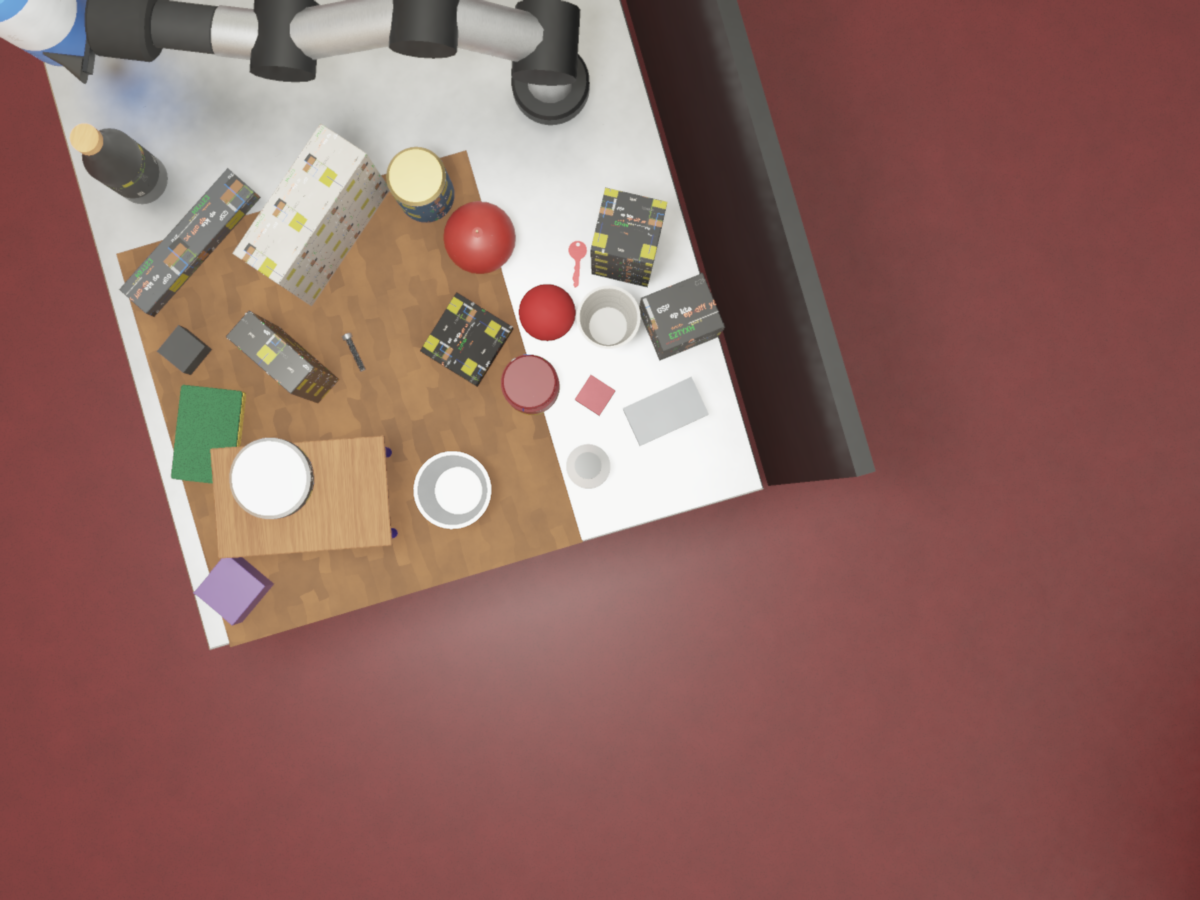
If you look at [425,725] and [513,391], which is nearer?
[513,391]

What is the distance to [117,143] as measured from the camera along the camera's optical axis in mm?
1885

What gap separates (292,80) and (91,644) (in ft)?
3.968

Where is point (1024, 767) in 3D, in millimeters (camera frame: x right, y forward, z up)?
(658, 2723, -492)

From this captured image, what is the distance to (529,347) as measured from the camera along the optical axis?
2048 millimetres

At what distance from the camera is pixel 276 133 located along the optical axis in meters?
2.056

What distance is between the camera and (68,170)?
275.2 cm

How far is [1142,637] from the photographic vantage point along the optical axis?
272.9 centimetres

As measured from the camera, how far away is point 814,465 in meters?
2.098

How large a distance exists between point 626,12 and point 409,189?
95.4cm

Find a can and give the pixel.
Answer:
(271, 478)

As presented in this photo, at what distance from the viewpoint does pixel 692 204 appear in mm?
2644

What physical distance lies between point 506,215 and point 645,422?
0.931 ft

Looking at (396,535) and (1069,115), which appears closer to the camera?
(396,535)

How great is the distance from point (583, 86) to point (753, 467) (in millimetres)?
481

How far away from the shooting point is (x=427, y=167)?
1.931 metres

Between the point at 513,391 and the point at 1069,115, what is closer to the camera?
the point at 513,391

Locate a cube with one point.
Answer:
(595, 395)

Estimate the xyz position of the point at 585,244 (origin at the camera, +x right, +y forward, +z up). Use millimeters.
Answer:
(-17, 2048, 239)
